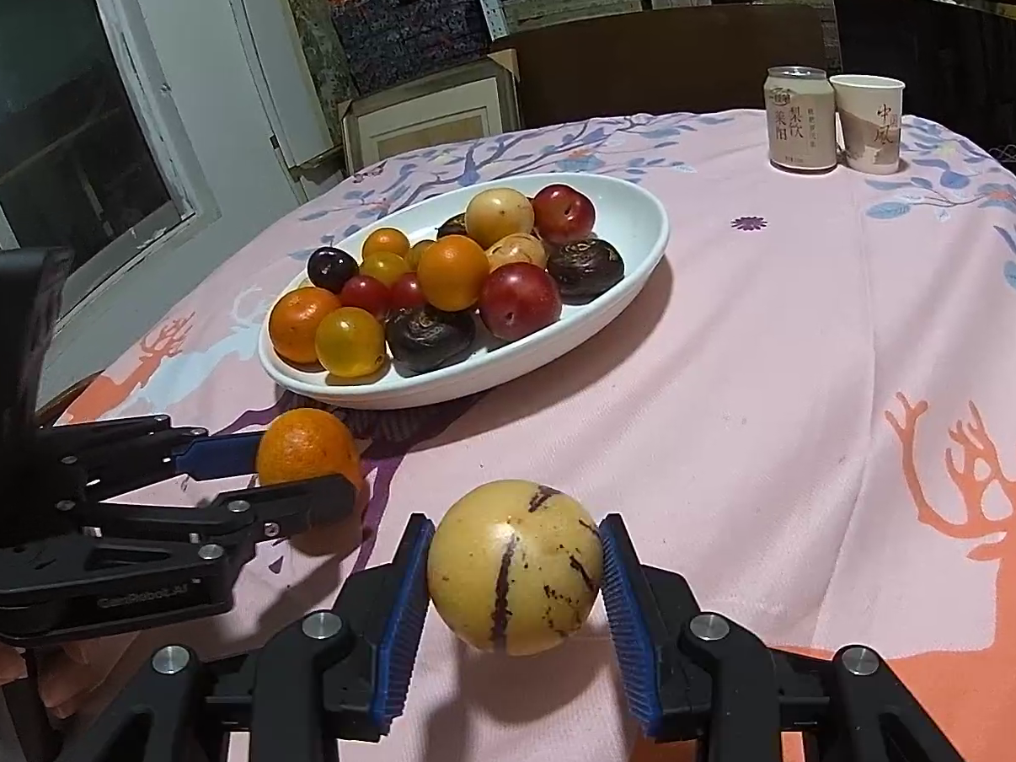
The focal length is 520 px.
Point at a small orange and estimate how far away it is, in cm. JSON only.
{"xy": [302, 445], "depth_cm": 18.8}
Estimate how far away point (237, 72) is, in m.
1.182
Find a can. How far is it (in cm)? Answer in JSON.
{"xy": [798, 94], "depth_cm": 32.9}
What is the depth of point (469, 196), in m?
0.397
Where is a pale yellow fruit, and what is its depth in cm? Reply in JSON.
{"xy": [516, 555], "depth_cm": 10.0}
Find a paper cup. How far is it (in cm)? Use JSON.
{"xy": [868, 102], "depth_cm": 30.7}
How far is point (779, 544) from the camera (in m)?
0.138
